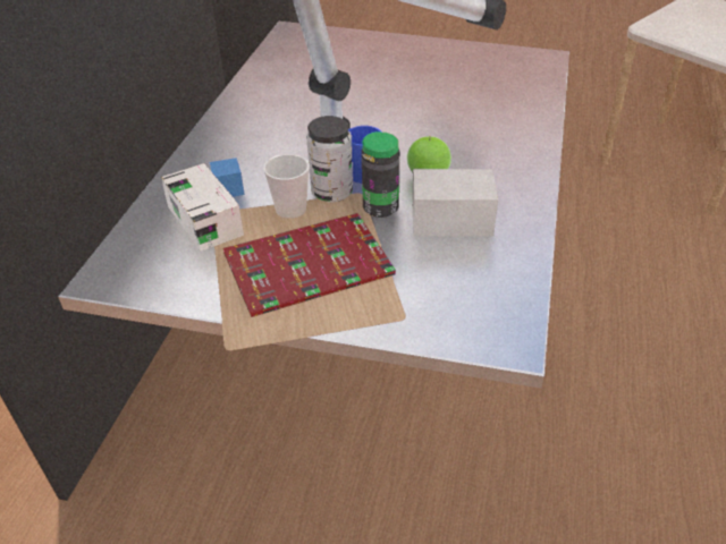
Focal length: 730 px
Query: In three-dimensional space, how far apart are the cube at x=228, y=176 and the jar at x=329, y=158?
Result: 0.179 meters
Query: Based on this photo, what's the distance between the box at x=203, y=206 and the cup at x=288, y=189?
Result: 0.133 meters
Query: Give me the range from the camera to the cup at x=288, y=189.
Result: 1.164 meters
